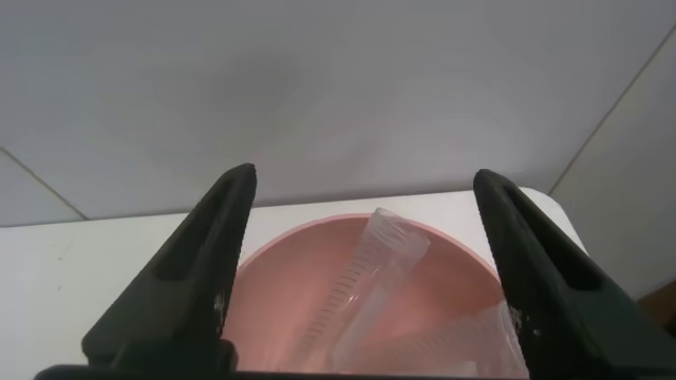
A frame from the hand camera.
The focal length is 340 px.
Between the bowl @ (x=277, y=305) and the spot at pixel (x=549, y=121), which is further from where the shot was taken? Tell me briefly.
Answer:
The spot at pixel (x=549, y=121) is further away.
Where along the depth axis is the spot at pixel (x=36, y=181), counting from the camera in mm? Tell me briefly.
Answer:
Around 244 millimetres.
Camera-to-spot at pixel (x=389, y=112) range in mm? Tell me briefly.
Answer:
I'd estimate 215 millimetres.
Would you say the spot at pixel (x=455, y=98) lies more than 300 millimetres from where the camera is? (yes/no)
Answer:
no
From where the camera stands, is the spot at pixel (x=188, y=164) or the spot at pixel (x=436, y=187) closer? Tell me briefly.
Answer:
That would be the spot at pixel (x=188, y=164).
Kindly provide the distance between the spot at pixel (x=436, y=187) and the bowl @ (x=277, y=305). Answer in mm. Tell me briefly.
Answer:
Estimated: 162 millimetres.
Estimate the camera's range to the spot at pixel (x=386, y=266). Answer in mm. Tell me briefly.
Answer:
Maybe 200 millimetres.
